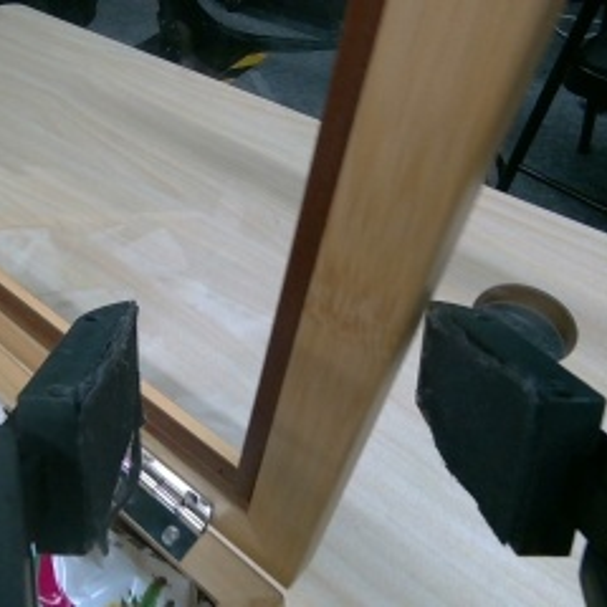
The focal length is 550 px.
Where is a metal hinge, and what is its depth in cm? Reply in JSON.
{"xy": [168, 509], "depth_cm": 16.3}
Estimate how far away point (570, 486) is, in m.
0.068
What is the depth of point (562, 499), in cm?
6.8
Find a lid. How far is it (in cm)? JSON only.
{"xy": [89, 180], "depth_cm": 36.8}
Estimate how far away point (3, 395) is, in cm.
18.8
